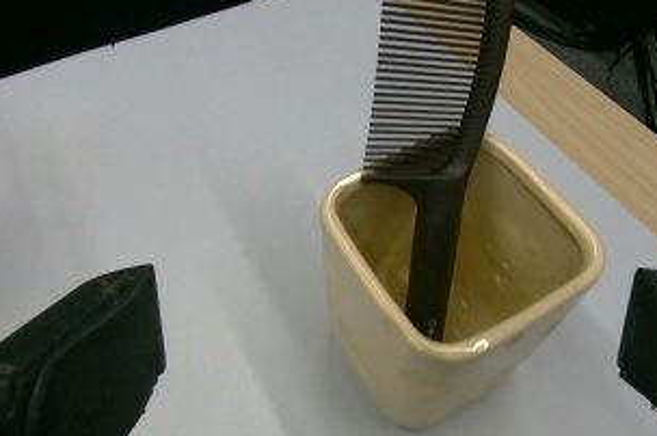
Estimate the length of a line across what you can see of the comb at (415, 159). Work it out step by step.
True size: about 4.1 cm
Edge pixels: (366, 154), (469, 166)
Size in the image = sqrt((469 - 366)^2 + (166 - 154)^2) = 104 px
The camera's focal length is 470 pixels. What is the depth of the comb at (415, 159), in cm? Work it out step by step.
Distance = focal length * true size / size in the image = 470 * 4.1 / 104 = 18.5 cm
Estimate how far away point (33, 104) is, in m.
0.363
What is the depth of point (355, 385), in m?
0.247
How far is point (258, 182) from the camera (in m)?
0.322
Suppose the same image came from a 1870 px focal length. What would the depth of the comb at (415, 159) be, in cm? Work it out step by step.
Distance = focal length * true size / size in the image = 1870 * 4.1 / 104 = 73.7 cm
